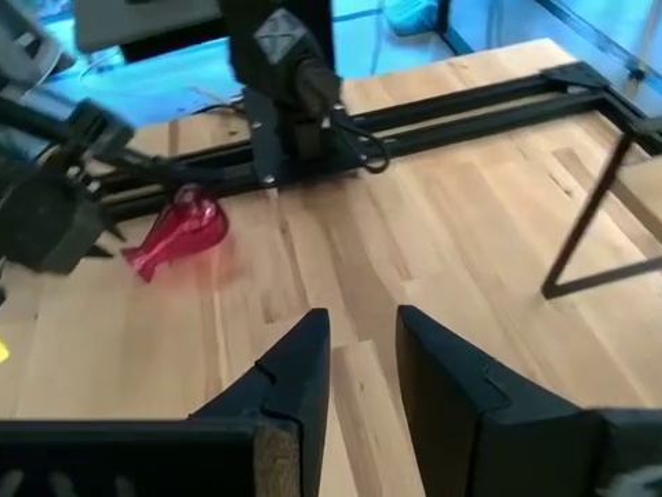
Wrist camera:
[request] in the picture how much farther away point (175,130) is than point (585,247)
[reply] 0.190 meters
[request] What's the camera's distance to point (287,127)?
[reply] 0.487 meters
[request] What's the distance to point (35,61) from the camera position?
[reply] 1.484 meters
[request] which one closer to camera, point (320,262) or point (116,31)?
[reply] point (320,262)
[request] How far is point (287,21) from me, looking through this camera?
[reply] 0.412 meters
